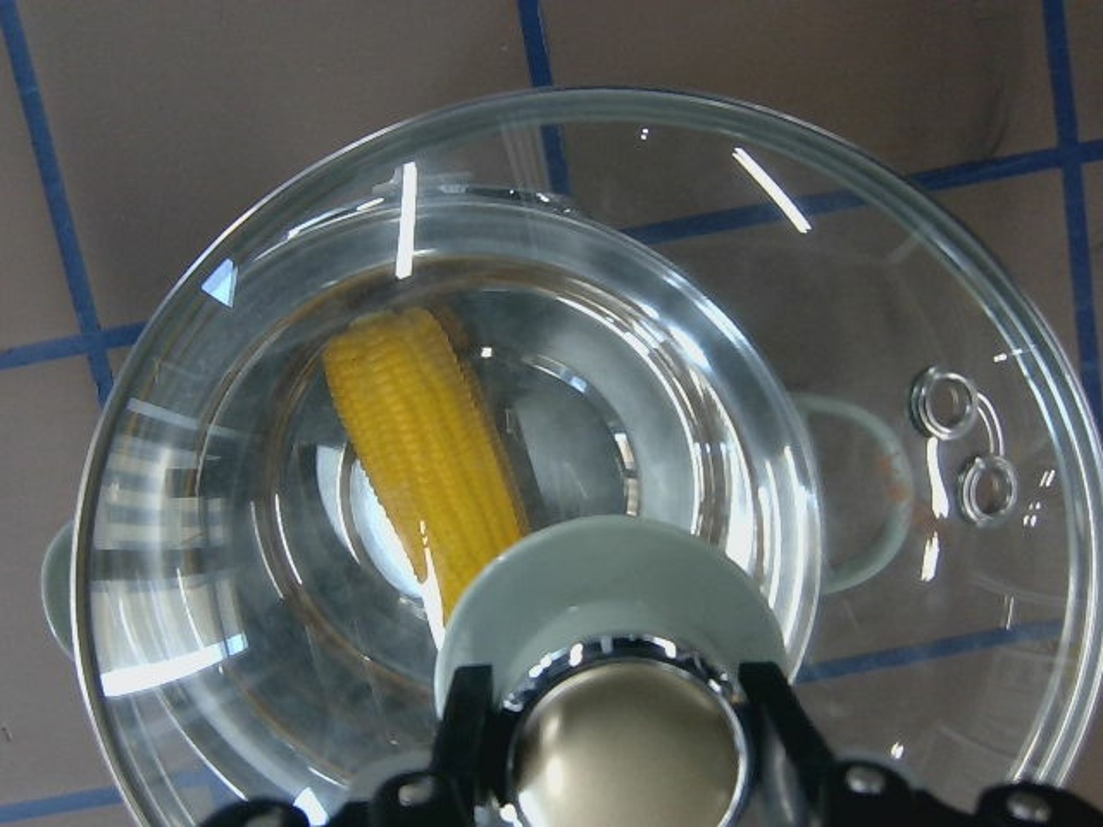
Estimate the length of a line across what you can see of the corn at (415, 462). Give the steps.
Real span: about 5.1 cm
Endpoints: (373, 483), (492, 425)
Span in pixels = sqrt((492 - 373)^2 + (483 - 425)^2) = 132 px
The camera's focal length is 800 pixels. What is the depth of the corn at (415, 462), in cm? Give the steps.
Distance from the camera = focal length * real span / span in pixels = 800 * 5.1 / 132 = 30.9 cm
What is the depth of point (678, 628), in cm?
14.5
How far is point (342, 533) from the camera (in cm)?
28.8
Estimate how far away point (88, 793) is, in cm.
42.8
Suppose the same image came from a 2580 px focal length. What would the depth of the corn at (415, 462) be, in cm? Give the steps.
Distance from the camera = focal length * real span / span in pixels = 2580 * 5.1 / 132 = 99.7 cm
